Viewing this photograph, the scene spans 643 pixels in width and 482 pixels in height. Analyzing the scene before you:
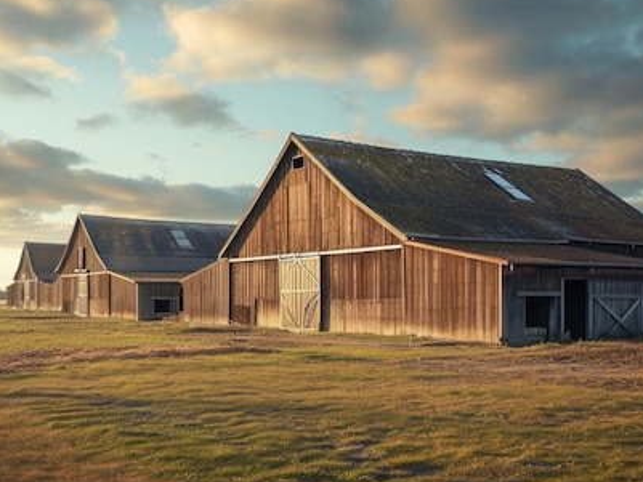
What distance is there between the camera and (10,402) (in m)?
17.5

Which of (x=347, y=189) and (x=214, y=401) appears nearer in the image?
(x=214, y=401)

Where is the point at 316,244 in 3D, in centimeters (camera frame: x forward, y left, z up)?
(4027, 25, -16)

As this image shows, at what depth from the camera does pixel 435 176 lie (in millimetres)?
43869

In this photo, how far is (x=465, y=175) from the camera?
46.0m

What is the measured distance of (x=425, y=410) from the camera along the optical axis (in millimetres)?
15215

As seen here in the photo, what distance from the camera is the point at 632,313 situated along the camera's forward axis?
110ft

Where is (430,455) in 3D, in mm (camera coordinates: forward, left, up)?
(11753, -1605, -3171)

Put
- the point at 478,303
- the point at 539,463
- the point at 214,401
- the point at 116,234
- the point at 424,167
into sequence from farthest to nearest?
the point at 116,234 → the point at 424,167 → the point at 478,303 → the point at 214,401 → the point at 539,463

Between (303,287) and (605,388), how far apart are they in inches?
960

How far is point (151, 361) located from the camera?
2524cm

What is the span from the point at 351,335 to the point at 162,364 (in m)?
13.6

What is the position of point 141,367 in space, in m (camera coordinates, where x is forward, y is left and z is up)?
(23.51, 5.38, -3.80)

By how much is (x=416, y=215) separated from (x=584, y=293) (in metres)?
8.52

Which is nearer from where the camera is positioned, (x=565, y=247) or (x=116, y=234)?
(x=565, y=247)

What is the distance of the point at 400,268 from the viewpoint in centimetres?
3491

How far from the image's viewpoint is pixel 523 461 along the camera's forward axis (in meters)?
11.4

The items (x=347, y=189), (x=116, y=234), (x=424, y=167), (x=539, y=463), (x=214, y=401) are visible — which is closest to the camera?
(x=539, y=463)

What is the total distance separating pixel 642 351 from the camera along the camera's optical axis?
24.9 metres

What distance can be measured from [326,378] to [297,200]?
22.3 metres

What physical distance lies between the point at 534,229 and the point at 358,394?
2476cm

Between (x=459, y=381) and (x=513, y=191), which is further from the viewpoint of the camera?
(x=513, y=191)

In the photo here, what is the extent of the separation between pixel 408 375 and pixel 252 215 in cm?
2625
